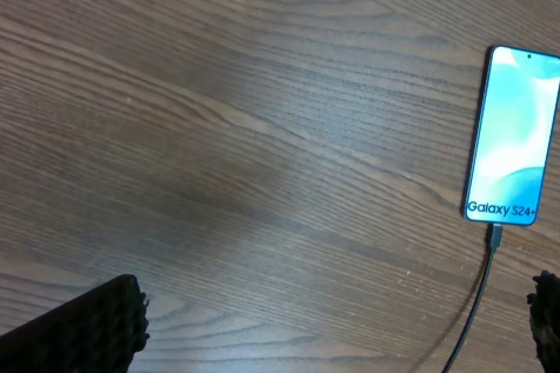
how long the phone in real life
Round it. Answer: Measured end to end, the phone is approximately 6 in.
